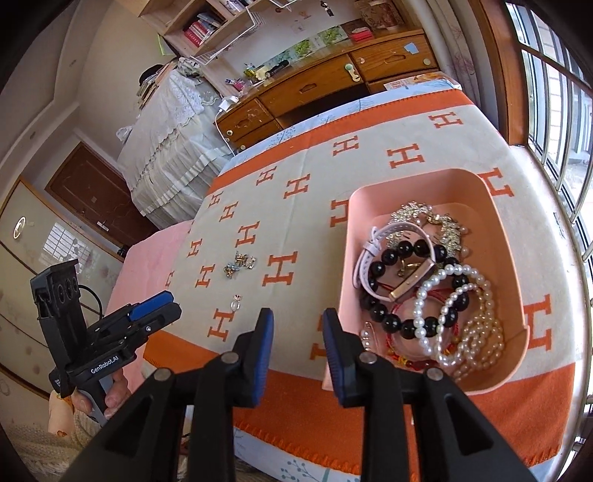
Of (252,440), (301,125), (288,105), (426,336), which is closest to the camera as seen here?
(426,336)

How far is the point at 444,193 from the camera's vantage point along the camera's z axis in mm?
177

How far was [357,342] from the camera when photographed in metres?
0.092

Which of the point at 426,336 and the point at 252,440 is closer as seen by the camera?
the point at 426,336

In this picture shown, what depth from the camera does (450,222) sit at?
0.553 ft

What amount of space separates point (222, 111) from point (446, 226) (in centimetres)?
132.6

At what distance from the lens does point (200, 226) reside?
499 mm

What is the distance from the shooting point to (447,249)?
0.161 metres

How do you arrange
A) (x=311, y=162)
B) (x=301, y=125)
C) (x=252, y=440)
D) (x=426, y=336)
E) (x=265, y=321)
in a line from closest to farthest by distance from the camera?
1. (x=265, y=321)
2. (x=426, y=336)
3. (x=252, y=440)
4. (x=311, y=162)
5. (x=301, y=125)

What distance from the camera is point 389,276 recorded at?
189 mm

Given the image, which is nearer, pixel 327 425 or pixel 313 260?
pixel 327 425

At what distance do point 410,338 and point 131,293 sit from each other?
4.659ft

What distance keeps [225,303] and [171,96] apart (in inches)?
57.44

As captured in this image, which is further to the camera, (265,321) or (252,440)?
(252,440)

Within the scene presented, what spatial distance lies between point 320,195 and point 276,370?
0.228 meters

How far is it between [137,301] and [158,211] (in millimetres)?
1296

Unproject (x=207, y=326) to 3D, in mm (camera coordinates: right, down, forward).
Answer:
(-131, 104, 303)

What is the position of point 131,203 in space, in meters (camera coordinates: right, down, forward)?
(-2.444, -0.769, 2.615)

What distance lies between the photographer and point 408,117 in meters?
0.286

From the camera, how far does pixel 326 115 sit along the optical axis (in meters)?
0.449

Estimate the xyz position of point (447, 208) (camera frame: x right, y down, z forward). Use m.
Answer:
(0.147, -0.046, 0.183)

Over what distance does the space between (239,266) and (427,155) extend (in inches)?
11.90

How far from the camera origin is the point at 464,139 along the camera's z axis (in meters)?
0.206
